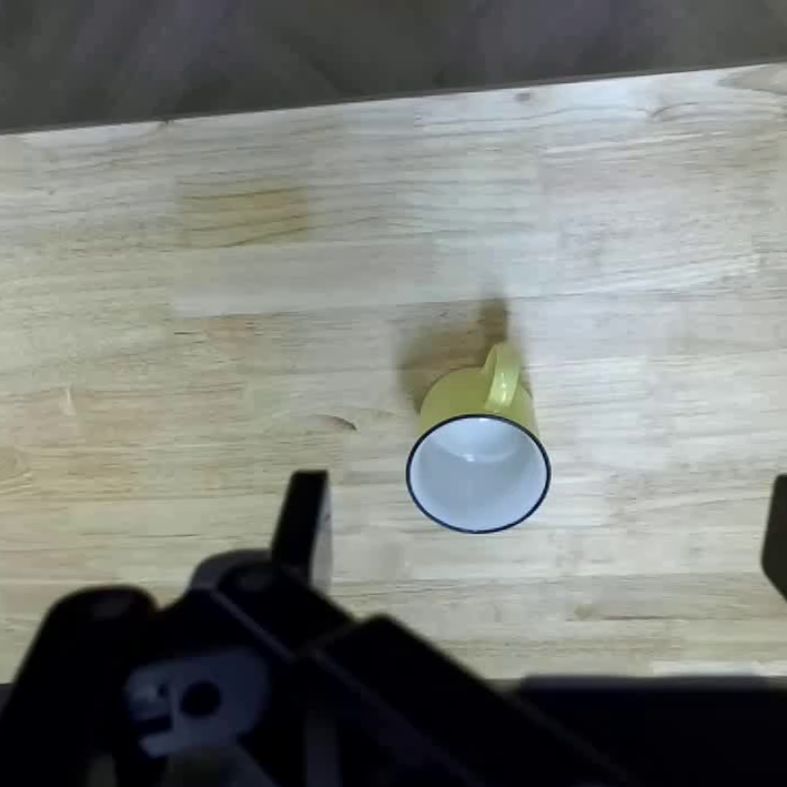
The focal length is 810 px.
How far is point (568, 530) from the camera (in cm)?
66.9
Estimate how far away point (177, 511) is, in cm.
68.9
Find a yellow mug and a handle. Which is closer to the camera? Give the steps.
Yellow mug: pixel (477, 462), depth ≈ 62.7 cm
Handle: pixel (502, 362), depth ≈ 53.3 cm
Comparison: 53.3 < 62.7
Answer: handle
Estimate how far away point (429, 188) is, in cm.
54.2
